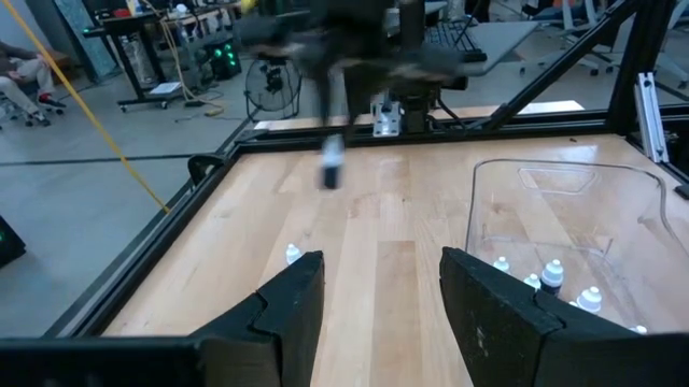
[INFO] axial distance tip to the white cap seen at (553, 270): 0.191 m
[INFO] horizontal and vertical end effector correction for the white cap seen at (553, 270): right: 0.186 m; down: 0.123 m
